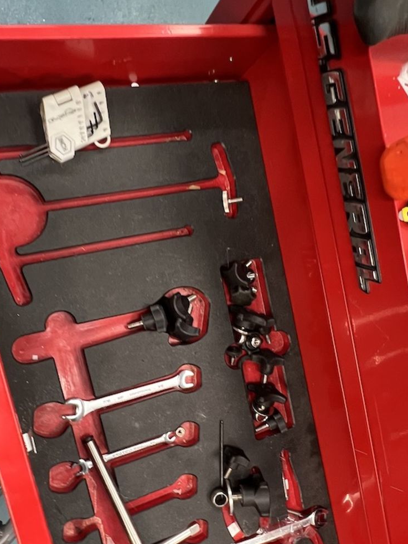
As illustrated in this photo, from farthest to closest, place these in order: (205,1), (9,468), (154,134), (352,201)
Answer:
1. (205,1)
2. (154,134)
3. (352,201)
4. (9,468)

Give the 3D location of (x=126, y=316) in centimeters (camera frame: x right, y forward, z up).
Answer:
(-10, 68, -6)

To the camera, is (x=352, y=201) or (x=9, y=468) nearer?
(x=9, y=468)

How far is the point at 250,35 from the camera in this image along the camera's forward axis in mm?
684

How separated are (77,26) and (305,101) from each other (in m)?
0.25

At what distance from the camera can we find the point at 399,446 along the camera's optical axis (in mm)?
604

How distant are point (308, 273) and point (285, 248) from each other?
0.19ft

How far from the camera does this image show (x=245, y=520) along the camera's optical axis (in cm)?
73

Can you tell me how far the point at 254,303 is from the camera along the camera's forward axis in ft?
2.53

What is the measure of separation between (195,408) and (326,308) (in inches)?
8.3

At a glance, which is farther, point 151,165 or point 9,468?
point 151,165

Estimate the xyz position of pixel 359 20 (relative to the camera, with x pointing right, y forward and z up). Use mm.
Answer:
(130, 506, 210)

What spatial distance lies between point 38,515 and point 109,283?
0.28 meters

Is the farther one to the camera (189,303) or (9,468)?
(189,303)

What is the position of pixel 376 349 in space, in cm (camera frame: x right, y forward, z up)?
(19, 61, -9)

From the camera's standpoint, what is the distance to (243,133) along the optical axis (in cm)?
76

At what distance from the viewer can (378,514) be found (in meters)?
0.67

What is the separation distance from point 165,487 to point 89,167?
0.41 metres

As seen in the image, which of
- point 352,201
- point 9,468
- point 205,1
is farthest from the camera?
point 205,1

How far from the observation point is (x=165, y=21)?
1193 millimetres

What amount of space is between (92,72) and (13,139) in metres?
0.12

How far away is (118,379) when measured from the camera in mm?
676

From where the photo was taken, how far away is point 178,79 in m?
0.74
